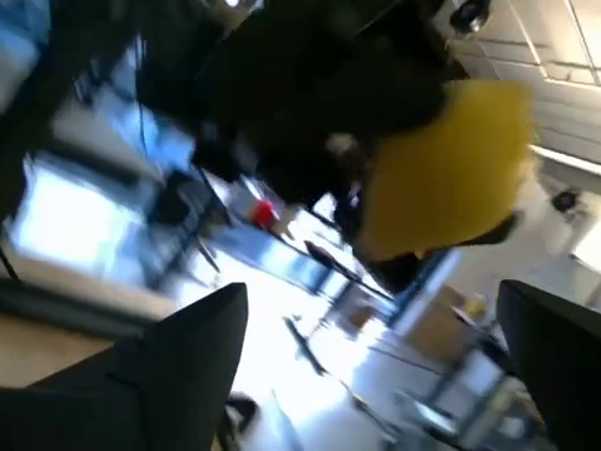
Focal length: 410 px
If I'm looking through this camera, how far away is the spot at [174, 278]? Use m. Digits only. 3.18
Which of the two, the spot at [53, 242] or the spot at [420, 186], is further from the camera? spot at [53, 242]
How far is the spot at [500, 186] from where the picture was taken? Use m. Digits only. 0.10
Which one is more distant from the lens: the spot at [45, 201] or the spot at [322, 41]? spot at [45, 201]
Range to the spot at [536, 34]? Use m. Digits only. 3.07
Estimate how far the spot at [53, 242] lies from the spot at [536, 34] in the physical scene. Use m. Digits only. 3.81
